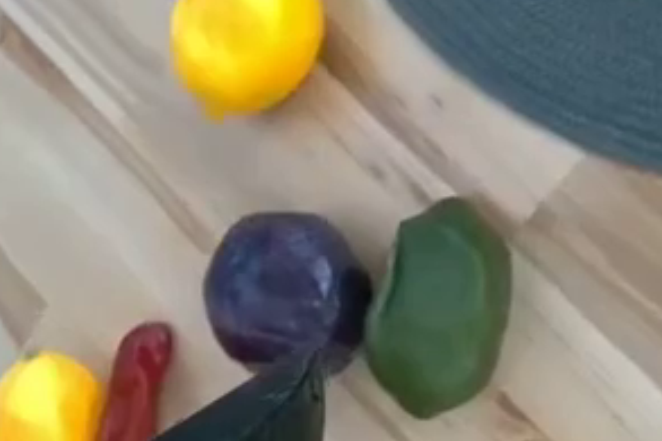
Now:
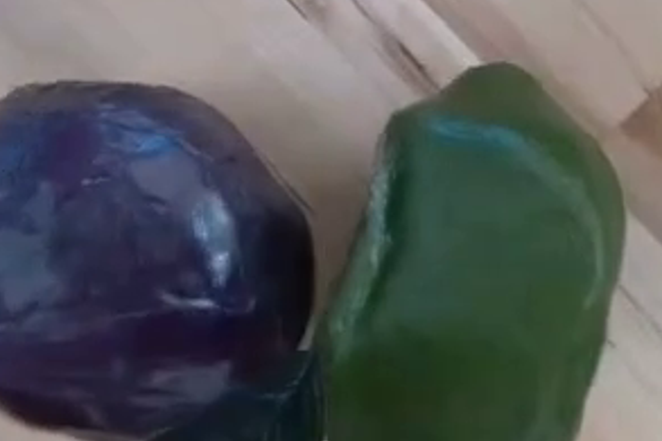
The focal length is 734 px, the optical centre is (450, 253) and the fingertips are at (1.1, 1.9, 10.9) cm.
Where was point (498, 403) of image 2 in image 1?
[444, 346]
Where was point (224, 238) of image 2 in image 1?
[326, 276]
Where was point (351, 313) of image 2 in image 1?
[378, 309]
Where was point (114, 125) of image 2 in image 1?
[283, 230]
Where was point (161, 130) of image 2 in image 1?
[303, 231]
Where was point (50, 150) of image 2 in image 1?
[256, 242]
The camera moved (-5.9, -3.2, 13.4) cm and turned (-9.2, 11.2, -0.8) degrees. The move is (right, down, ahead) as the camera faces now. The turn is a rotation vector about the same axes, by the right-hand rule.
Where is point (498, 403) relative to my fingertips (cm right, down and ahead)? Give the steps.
Same point in image 1: (444, 346)
Lens distortion: small
Corrected for the turn = (444, 346) rotated by (9.2, -11.2, 0.8) degrees = (298, 227)
Shift in x = 298 - 498 = -200 px
Pixels from centre = 298 - 450 = -152 px
Depth = (focal length * move right - pixels from centre * move ahead) / shift = (734 * (-5.9) - (-152) * 13.4) / (-200) = (-4330.6 - (-2036.8)) / (-200) = -2293.8 / (-200) = 11.5 cm
Right of the camera = (x - centre x) * depth / focal length = (498 - 450) * 11.5 / 734 = 0.8 cm
Down from the camera = (y - centre y) * depth / focal length = (403 - 253) * 11.5 / 734 = 2.4 cm
From the fingertips = (right, down, depth) - fingertips = (0.8, 2.4, 11.5) - (1.1, 1.9, 10.9) = (-0.3, 0.5, 0.6) cm
Between the fingers? yes
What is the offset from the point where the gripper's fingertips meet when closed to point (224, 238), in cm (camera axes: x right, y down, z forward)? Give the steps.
Same point in image 1: (326, 276)
Lens distortion: small
Corrected for the turn = (326, 276) rotated by (9.2, -11.2, 0.8) degrees = (170, 152)
Shift in y = 152 - 238 = -86 px
Pixels from centre = 152 - 253 = -101 px
Depth = (focal length * move down - pixels from centre * move ahead) / shift = (734 * (-3.2) - (-101) * 13.4) / (-86) = (-2348.8 - (-1353.4)) / (-86) = -995.4 / (-86) = 11.6 cm
Right of the camera = (x - centre x) * depth / focal length = (224 - 450) * 11.6 / 734 = -3.6 cm
Down from the camera = (y - centre y) * depth / focal length = (238 - 253) * 11.6 / 734 = -0.2 cm
From the fingertips = (right, down, depth) - fingertips = (-3.6, -0.2, 11.6) - (1.1, 1.9, 10.9) = (-4.7, -2.1, 0.7) cm
Between the fingers? maybe
